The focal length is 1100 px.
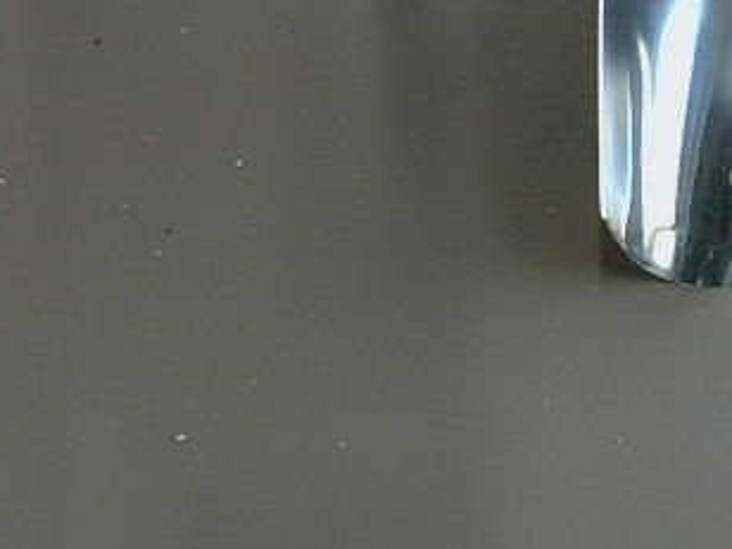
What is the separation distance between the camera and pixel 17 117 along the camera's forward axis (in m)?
0.405

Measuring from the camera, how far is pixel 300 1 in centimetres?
39.3

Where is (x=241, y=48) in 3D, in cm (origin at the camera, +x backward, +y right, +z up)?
(-39.4, -4.3, 7.9)

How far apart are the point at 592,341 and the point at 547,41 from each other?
0.104 metres

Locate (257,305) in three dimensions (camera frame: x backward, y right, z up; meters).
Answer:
(-0.380, -0.037, -0.011)

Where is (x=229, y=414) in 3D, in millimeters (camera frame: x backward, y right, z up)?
(-376, -46, -48)

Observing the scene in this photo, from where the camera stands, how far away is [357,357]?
0.371m

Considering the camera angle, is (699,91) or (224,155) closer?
(699,91)

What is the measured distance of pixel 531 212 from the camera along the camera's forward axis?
0.368 metres

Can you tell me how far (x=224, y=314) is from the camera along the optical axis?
1.250ft

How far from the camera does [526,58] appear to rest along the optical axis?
376 mm

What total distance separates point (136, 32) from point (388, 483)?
0.182m

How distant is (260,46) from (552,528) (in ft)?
0.636

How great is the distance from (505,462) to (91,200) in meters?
0.170

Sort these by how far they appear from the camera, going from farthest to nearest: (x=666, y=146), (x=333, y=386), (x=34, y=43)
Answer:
1. (x=34, y=43)
2. (x=333, y=386)
3. (x=666, y=146)

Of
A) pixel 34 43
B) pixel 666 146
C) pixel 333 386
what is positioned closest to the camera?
pixel 666 146

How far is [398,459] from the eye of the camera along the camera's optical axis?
36.3 centimetres

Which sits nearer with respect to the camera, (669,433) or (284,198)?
(669,433)

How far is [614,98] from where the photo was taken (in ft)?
1.121

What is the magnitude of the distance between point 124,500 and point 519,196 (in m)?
0.168

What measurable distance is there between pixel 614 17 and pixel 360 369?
14.0 centimetres

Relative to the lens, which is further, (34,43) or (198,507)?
(34,43)

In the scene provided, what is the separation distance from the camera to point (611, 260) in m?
0.361
